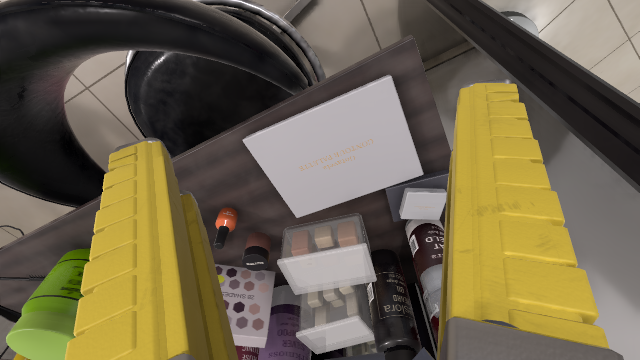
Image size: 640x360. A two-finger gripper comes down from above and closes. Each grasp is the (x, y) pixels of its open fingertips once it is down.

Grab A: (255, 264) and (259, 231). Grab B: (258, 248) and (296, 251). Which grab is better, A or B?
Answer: A

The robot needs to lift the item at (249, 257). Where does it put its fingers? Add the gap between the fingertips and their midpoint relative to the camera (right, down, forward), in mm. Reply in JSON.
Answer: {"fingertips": [[238, 245], [276, 251]], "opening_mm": 64, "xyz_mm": [-106, 117, 547]}

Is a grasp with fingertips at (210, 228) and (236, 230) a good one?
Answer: Yes

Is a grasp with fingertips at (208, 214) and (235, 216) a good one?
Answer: No

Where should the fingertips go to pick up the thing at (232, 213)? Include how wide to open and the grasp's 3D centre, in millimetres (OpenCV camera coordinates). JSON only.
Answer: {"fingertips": [[206, 223], [241, 234]], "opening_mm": 54, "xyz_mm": [-147, 75, 488]}

